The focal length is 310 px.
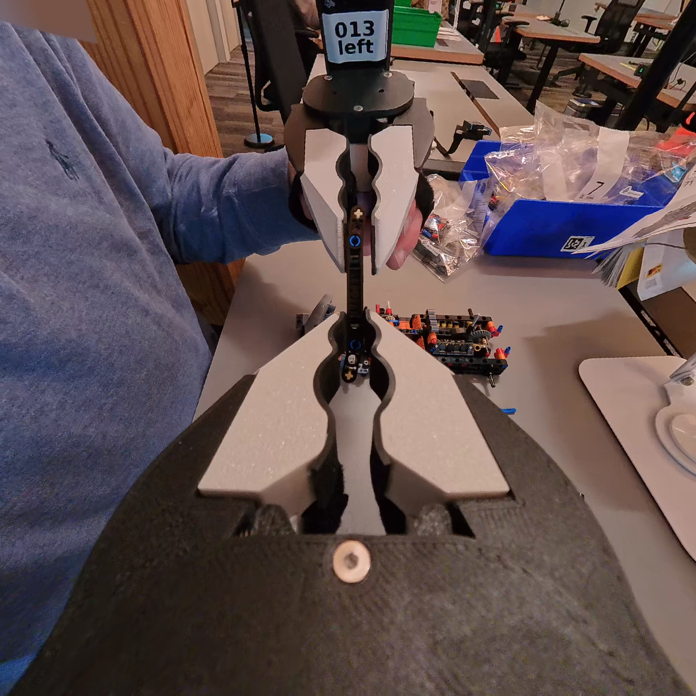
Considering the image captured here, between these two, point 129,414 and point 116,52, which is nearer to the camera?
point 129,414

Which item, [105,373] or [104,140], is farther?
[104,140]

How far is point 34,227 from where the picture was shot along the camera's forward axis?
0.20m

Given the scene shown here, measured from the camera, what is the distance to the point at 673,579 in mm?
257

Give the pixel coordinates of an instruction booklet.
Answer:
(690, 205)

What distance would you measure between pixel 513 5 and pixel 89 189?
5.74 meters

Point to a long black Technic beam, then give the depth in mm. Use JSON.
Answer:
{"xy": [354, 294], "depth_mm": 148}

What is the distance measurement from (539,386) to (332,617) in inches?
15.62

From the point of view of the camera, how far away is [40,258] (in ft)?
0.65

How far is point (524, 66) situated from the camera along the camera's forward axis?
453.9 cm

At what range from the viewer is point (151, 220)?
0.32 m

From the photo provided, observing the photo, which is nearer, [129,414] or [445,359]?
[129,414]

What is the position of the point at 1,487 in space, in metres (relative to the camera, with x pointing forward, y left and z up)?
(0.178, 0.189, -0.076)

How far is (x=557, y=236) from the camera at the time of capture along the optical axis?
0.48 meters

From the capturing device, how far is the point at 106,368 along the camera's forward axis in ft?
0.76

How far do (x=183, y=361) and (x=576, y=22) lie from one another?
308.64 inches

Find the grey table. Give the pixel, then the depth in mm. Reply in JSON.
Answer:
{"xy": [548, 334], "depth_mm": 419}

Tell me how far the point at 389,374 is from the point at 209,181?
1.247 feet

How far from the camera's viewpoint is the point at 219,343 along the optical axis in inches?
15.20

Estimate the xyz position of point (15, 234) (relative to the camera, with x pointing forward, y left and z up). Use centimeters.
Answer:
(18.5, 19.1, 6.5)
